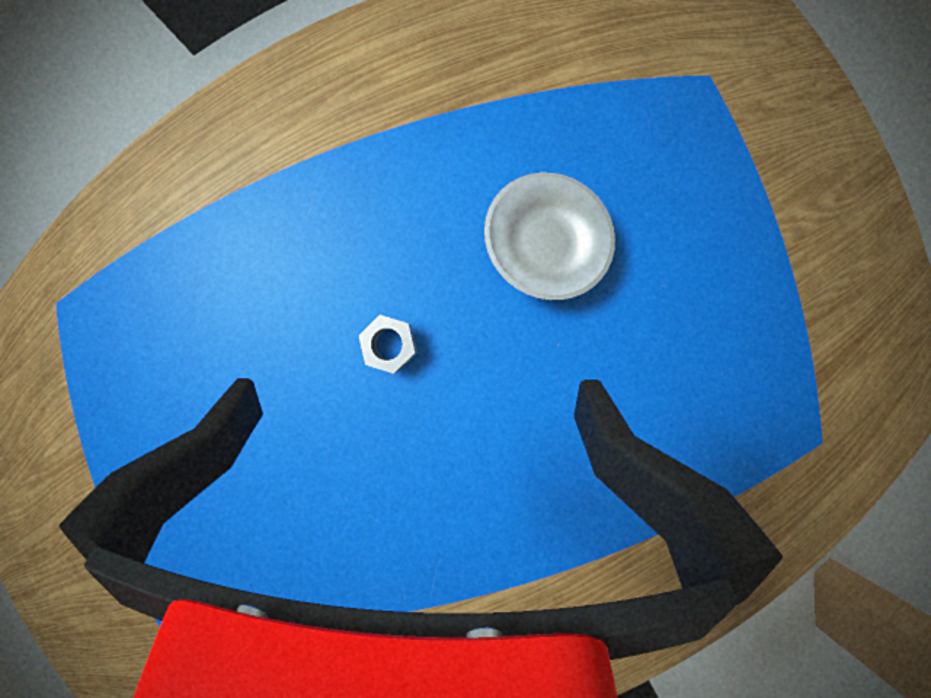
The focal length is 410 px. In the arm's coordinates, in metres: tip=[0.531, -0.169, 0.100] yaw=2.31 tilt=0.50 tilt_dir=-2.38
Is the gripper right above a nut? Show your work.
Nut: pixel (373, 338)
Spot straight below the gripper: (442, 370)
Gap right in the picture ~ -0.043 m
Gap up in the picture ~ 0.021 m
Picture right, in the arm's axes = (cos(yaw), sin(yaw)) = (cos(2.31), sin(2.31)) = (-0.674, 0.739)
Picture up, in the arm's axes = (-sin(yaw), cos(yaw)) = (-0.739, -0.674)
Move = gap right * picture right + gap up * picture up = -0.043 * (-0.674, 0.739) + 0.021 * (-0.739, -0.674) = (0.013, -0.046) m
Goal = tip + move = (0.531, -0.169) + (0.013, -0.046) = (0.544, -0.215) m
Distance to move = sqrt(0.013**2 + (-0.046)**2) = 0.048 m
Lined up (within 0.02 m)? 0.048 >= 0.02, so no
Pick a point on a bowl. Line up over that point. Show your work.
Bowl: pixel (549, 236)
Spot straight below the gripper: (442, 370)
Gap right in the picture ~ 0.070 m
Gap up in the picture ~ 0.089 m
Picture right, in the arm's axes = (cos(yaw), sin(yaw)) = (cos(2.31), sin(2.31)) = (-0.674, 0.739)
Picture up, in the arm's axes = (-sin(yaw), cos(yaw)) = (-0.739, -0.674)
Move = gap right * picture right + gap up * picture up = 0.070 * (-0.674, 0.739) + 0.089 * (-0.739, -0.674) = (-0.113, -0.008) m
Goal = tip + move = (0.531, -0.169) + (-0.113, -0.008) = (0.418, -0.177) m
Distance to move = sqrt((-0.113)**2 + (-0.008)**2) = 0.113 m
Lined up before moving (within 0.02 m)? 0.113 >= 0.02, so no
